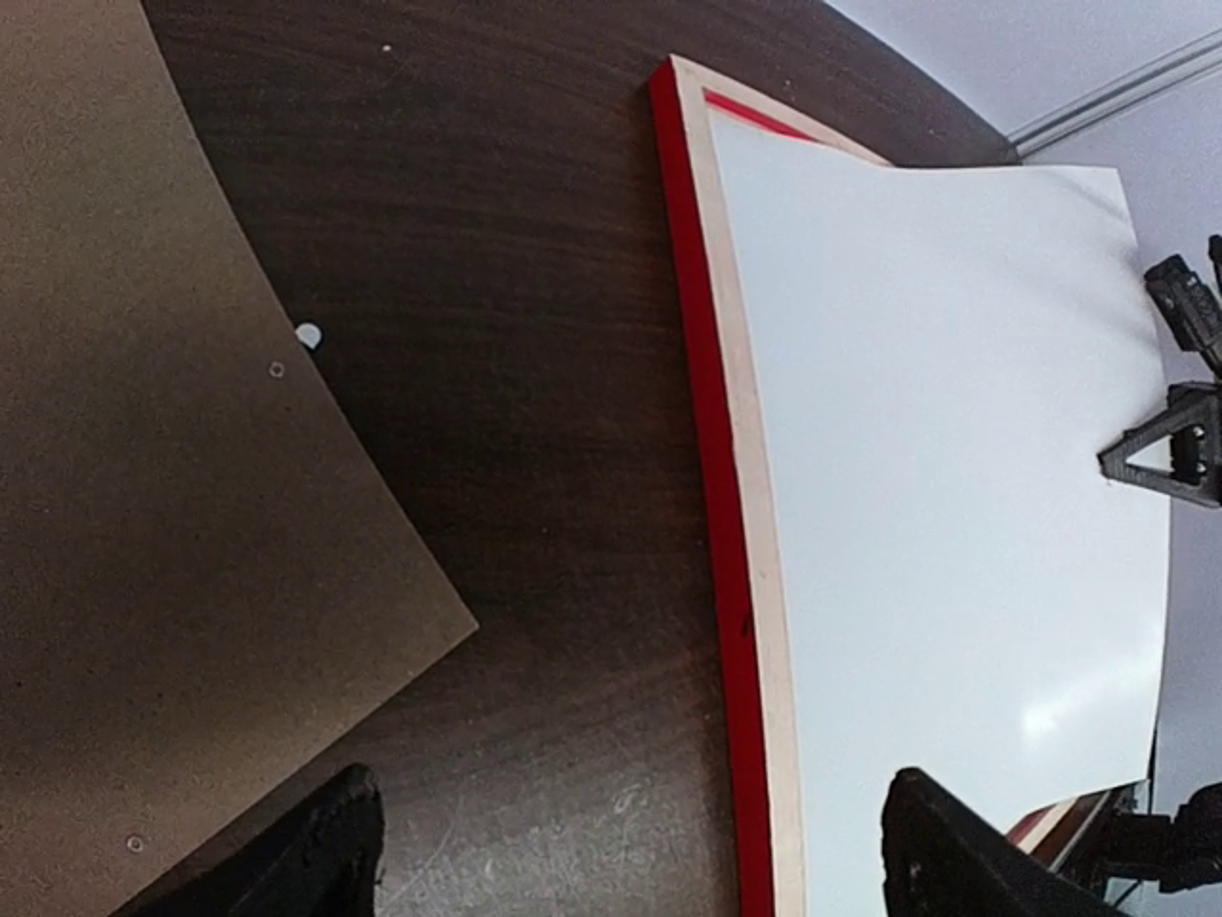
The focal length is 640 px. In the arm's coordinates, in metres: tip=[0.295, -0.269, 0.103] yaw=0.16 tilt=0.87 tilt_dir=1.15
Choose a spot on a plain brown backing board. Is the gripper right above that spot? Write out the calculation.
Plain brown backing board: at (222, 591)
Spot straight below the gripper: (455, 736)
Offset right in the image ≈ -0.067 m
Offset up in the image ≈ 0.035 m
Image right, in the arm's axes = (cos(yaw), sin(yaw)) = (cos(0.16), sin(0.16)) = (0.987, 0.159)
Image up, in the arm's axes = (-sin(yaw), cos(yaw)) = (-0.159, 0.987)
Move = offset right * image right + offset up * image up = -0.067 * (0.987, 0.159) + 0.035 * (-0.159, 0.987) = (-0.072, 0.024) m
Target = tip + move = (0.295, -0.269) + (-0.072, 0.024) = (0.223, -0.245) m
Distance to move = sqrt((-0.072)^2 + 0.024^2) = 0.076 m
Lined up (within 0.02 m)? 0.076 >= 0.02, so no
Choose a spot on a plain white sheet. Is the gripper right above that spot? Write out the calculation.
Plain white sheet: at (951, 323)
Spot straight below the gripper: (455, 736)
Offset right in the image ≈ 0.241 m
Offset up in the image ≈ 0.191 m
Image right, in the arm's axes = (cos(yaw), sin(yaw)) = (cos(0.16), sin(0.16)) = (0.987, 0.159)
Image up, in the arm's axes = (-sin(yaw), cos(yaw)) = (-0.159, 0.987)
Move = offset right * image right + offset up * image up = 0.241 * (0.987, 0.159) + 0.191 * (-0.159, 0.987) = (0.207, 0.227) m
Target = tip + move = (0.295, -0.269) + (0.207, 0.227) = (0.502, -0.042) m
Distance to move = sqrt(0.207^2 + 0.227^2) = 0.307 m
Lined up (within 0.02 m)? 0.307 >= 0.02, so no
